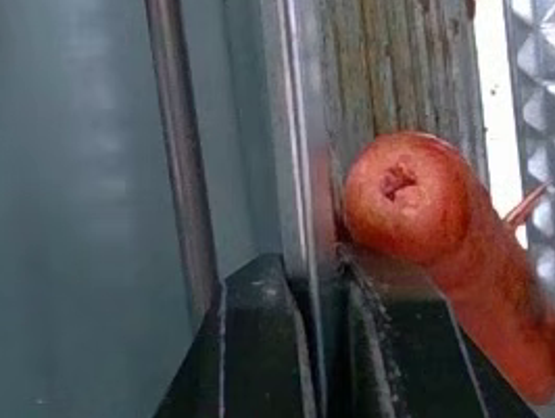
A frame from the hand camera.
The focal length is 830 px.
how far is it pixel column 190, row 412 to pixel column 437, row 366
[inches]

0.8

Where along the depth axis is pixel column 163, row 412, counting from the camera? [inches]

2.7

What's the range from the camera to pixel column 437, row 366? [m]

0.070

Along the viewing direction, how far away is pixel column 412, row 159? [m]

0.099

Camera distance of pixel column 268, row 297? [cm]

7.8

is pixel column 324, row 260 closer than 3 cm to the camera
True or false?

false

